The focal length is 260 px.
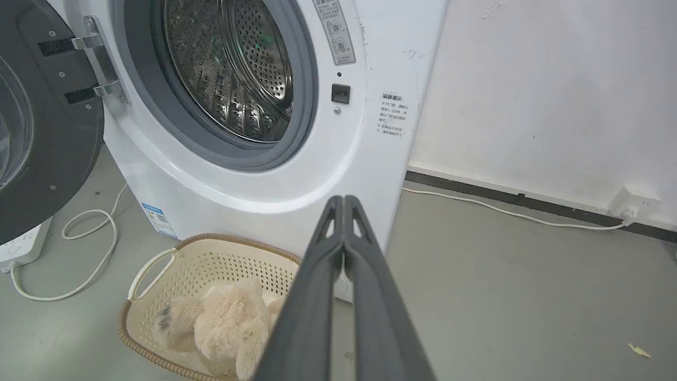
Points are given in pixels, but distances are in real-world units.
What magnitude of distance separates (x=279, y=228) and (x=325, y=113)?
0.816ft

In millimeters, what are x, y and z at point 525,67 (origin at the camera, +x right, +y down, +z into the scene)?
(485, -307, 646)

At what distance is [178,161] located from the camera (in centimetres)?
51.0

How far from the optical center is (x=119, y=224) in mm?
766

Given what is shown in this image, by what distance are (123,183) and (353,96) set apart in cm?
98.5

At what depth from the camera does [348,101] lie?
0.317 metres

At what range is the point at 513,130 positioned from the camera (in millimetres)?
745

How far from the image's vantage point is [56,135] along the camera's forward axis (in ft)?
1.288

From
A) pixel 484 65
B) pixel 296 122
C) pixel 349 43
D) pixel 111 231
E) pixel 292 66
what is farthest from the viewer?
pixel 111 231

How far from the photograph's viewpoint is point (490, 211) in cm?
85.5

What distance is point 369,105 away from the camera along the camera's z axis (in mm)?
292

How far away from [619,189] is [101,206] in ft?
5.309

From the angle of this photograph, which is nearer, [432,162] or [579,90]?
[579,90]

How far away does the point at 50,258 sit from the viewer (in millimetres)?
661

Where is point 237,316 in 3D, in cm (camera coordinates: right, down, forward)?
(-14.9, 19.5, 38.9)

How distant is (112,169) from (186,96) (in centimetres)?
74.1

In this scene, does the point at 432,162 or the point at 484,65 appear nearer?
the point at 484,65

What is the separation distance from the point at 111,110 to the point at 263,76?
29.0cm

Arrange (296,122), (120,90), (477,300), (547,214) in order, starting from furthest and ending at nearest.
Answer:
(547,214) > (477,300) > (120,90) > (296,122)

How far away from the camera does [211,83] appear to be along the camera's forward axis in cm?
49.4

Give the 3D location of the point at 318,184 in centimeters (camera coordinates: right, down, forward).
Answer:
(-2.9, -0.4, 41.3)

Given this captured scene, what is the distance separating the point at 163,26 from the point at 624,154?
44.97 inches

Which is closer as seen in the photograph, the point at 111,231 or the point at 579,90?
the point at 579,90
